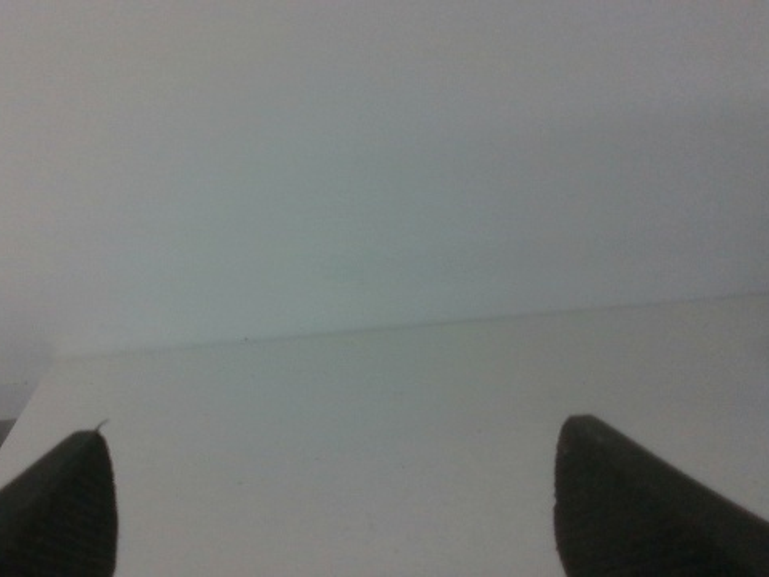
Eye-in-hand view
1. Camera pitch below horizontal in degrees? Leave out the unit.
22
